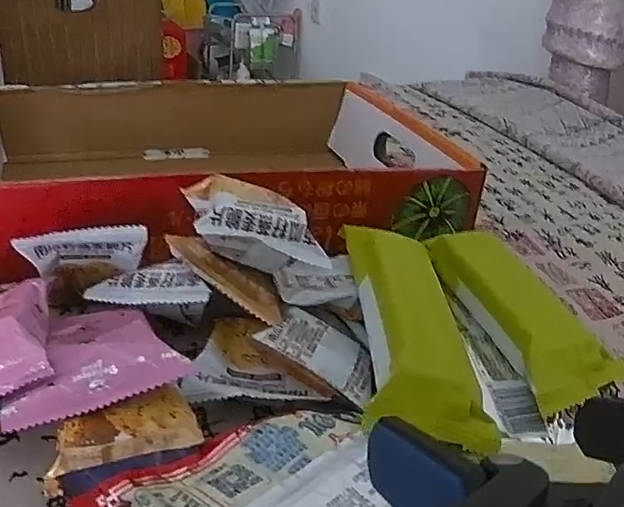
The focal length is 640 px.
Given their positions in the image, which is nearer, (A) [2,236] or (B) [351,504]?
(B) [351,504]

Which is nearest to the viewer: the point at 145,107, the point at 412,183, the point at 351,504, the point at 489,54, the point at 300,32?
the point at 351,504

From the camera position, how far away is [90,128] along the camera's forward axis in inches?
20.34

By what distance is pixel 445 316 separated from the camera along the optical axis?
0.914ft

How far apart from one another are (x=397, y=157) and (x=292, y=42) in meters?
1.86

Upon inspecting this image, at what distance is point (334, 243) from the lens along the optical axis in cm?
38.6

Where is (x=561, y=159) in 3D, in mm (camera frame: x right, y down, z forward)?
(284, -103, 674)

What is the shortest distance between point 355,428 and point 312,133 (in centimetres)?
40.2

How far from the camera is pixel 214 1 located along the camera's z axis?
2.65 metres

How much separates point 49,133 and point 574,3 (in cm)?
74.7

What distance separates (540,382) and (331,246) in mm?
163

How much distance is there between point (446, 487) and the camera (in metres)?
0.11

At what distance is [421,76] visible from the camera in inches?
60.96

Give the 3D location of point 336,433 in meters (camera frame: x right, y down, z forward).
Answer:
(0.011, 0.065, 0.228)

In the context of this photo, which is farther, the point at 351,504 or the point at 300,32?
the point at 300,32

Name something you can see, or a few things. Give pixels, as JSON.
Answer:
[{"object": "red box", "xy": [179, 199]}]

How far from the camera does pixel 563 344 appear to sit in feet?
0.90

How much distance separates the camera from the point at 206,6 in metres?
2.65
